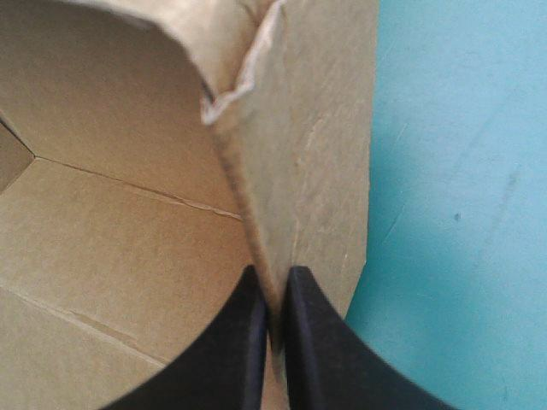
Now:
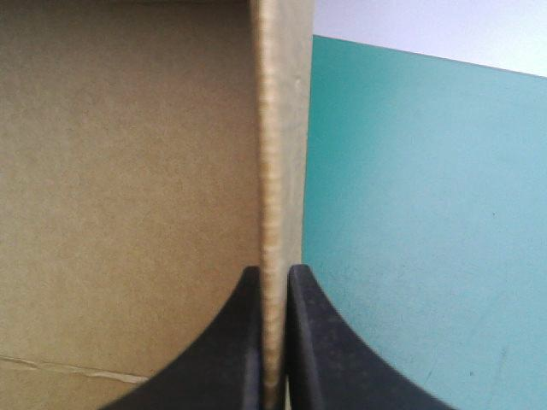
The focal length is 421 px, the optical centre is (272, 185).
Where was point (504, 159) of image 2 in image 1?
out of view
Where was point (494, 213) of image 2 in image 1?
out of view
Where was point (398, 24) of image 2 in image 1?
out of view
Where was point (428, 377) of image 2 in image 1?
[399, 228]
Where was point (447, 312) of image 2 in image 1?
[435, 129]
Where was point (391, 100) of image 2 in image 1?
out of view
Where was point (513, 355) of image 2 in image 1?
[538, 185]
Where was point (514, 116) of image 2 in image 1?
out of view
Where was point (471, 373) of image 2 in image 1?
[466, 217]
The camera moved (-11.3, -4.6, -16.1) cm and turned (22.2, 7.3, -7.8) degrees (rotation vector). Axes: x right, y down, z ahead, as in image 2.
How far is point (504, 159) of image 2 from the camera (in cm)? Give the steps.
Same point in image 1: out of view, so can't triangulate
Estimated depth ≈ 51.0 cm
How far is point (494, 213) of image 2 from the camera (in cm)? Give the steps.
Same point in image 1: out of view, so can't triangulate
Estimated depth ≈ 47.9 cm
